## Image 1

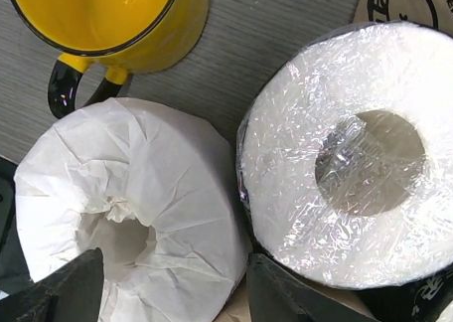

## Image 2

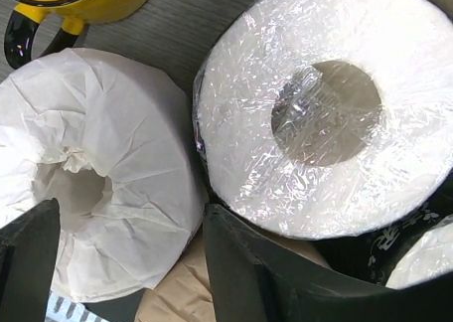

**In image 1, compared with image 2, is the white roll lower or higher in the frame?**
Lower

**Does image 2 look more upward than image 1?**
No

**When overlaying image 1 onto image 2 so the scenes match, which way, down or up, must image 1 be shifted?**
Up

